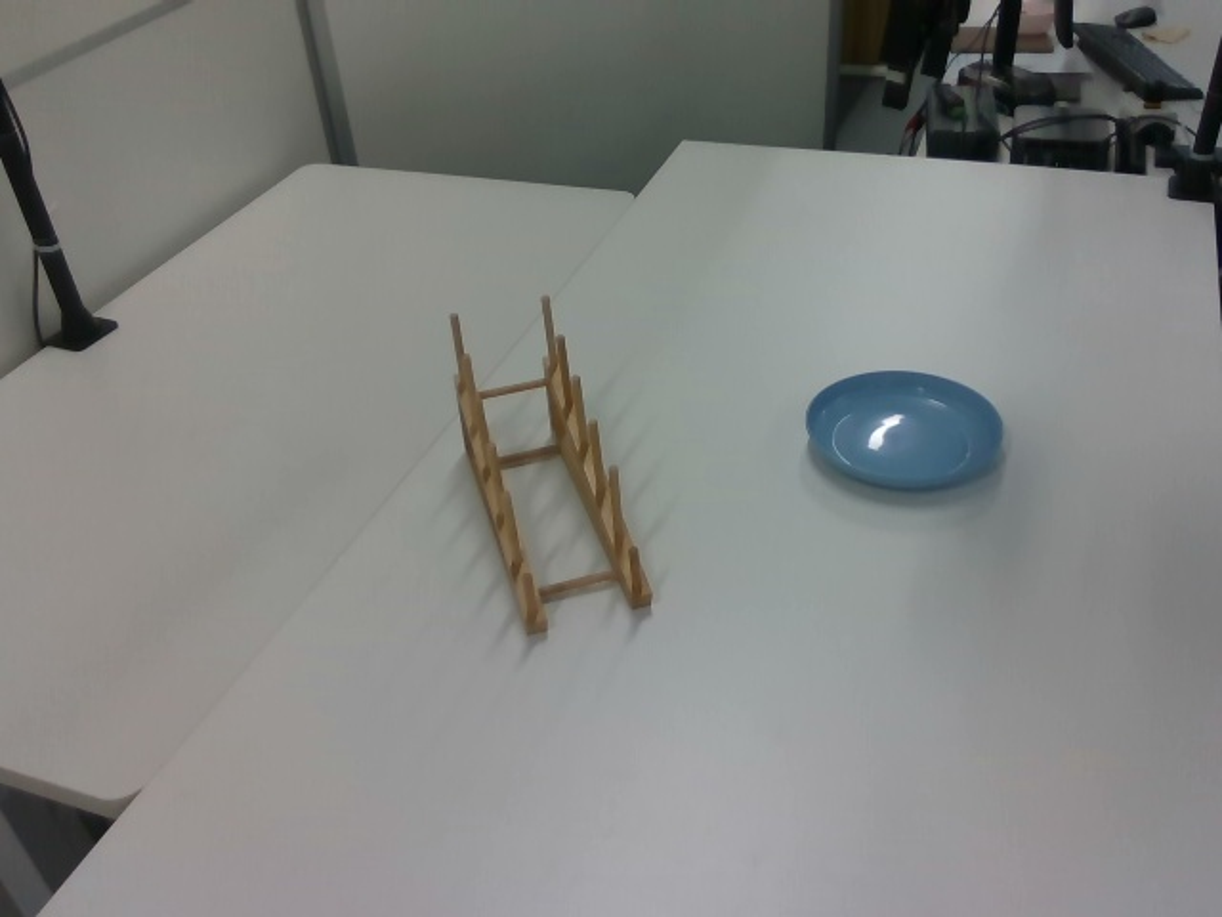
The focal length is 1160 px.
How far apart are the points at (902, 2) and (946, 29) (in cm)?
12.4
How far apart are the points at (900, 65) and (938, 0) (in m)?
0.069
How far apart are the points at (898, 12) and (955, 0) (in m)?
0.080
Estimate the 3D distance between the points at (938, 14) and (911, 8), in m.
0.046
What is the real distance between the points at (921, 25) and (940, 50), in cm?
8.4
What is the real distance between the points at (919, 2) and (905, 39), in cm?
3.0
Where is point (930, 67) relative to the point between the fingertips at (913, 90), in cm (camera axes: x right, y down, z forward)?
2.2, -2.9, 2.4
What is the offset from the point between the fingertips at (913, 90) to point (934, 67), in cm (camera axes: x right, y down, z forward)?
2.6, -2.9, 2.2
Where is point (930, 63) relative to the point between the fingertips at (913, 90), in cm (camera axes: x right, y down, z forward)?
2.2, -3.2, 2.2
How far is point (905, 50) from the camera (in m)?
0.987
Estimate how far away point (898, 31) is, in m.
0.984
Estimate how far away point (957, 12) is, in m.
1.044
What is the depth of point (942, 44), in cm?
108.5
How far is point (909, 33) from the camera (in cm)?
97.9
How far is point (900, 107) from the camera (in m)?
1.042
